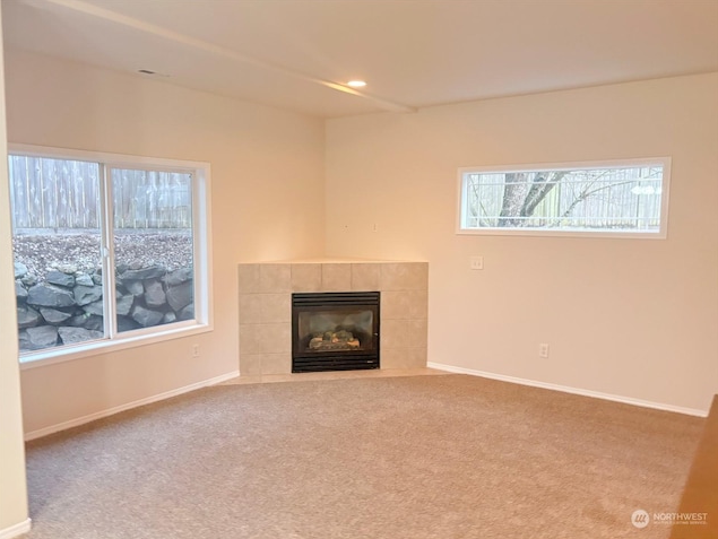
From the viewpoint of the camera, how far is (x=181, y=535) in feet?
7.83

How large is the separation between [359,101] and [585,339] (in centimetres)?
276

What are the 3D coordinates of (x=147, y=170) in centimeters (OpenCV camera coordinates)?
(-165, -78, 409)

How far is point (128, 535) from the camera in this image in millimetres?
2381

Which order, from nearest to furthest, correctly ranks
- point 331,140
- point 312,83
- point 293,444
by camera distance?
point 293,444, point 312,83, point 331,140

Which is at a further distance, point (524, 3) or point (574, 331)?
point (574, 331)

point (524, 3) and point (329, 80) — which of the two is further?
point (329, 80)

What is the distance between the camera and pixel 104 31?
9.36 ft

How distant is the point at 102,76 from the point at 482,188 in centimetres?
317

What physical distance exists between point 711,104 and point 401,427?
310cm

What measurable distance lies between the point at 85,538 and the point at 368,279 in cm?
312

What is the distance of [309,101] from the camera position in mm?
4588

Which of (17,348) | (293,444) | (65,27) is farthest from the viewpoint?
(293,444)

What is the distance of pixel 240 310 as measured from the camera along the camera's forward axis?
15.6 ft

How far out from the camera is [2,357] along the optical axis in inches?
88.9

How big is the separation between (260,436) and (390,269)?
6.87ft

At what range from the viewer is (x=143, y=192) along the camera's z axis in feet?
13.5

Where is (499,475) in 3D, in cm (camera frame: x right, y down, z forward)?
(79, 115, 295)

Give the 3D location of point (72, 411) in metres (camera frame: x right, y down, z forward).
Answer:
(-1.95, 0.97, 3.58)

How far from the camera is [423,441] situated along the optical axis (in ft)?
11.1

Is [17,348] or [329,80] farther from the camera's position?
[329,80]

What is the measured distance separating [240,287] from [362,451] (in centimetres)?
207

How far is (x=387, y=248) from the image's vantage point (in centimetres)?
524
